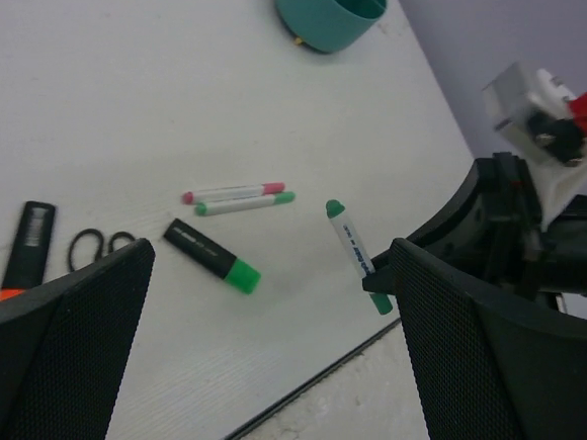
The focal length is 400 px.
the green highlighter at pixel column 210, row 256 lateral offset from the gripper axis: Left by 2.6 inches.
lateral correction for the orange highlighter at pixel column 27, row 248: Left by 7.6 inches.
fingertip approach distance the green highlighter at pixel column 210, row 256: 5.3 inches.
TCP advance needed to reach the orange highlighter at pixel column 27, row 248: 3.8 inches.
